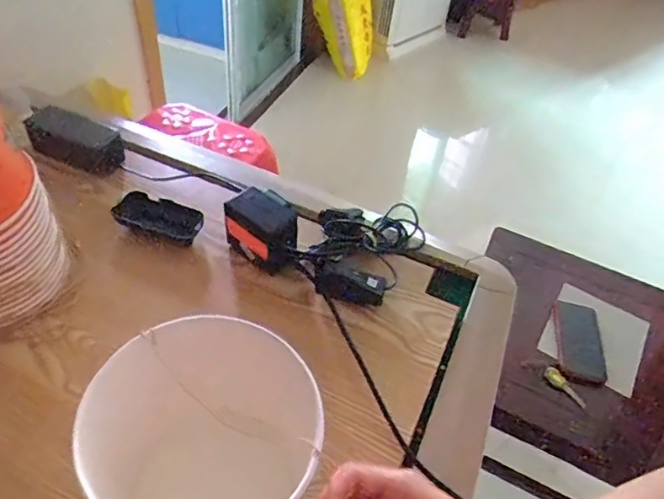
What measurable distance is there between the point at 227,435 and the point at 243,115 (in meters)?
2.176

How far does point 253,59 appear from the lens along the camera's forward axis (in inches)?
88.83

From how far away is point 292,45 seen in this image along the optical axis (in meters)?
2.398

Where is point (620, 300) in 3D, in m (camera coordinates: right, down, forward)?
(0.562, 0.100, 1.094)

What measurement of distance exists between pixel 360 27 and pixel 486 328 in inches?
76.52

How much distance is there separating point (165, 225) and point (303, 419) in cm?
33.1

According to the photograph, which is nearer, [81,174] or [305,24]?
[81,174]

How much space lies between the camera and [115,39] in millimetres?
1339

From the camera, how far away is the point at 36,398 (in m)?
0.504

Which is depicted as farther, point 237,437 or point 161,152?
point 161,152

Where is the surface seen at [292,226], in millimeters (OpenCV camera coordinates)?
(-44, -26, 590)

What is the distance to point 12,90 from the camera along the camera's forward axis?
0.765 meters

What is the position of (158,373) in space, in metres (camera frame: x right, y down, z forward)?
(-0.128, 0.091, 0.385)

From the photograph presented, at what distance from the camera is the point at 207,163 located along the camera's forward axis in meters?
0.761

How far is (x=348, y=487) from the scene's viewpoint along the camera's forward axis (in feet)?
1.201

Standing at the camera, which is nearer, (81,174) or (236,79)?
(81,174)

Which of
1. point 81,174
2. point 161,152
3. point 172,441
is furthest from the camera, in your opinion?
point 161,152

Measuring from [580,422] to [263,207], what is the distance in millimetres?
676

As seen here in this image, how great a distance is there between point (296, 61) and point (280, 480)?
7.610ft

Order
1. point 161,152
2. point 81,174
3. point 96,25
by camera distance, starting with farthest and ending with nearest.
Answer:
point 96,25 > point 161,152 > point 81,174

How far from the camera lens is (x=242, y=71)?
7.426ft

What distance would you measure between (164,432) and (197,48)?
229.5 cm

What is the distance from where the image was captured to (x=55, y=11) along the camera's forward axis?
127.2 cm
